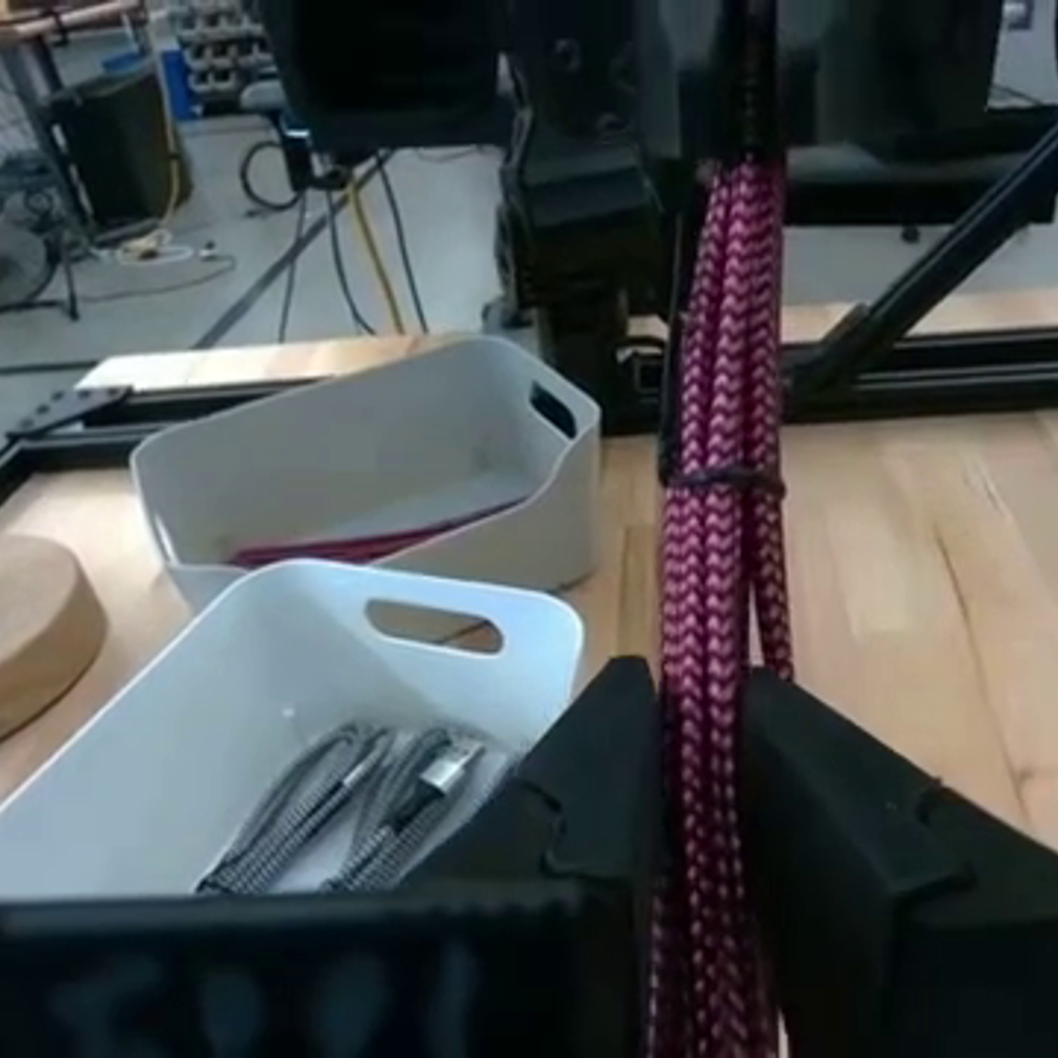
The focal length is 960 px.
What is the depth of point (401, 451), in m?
0.52
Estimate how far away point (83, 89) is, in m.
3.67
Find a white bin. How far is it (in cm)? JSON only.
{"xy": [392, 451], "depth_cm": 51.6}
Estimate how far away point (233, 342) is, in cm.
303.8
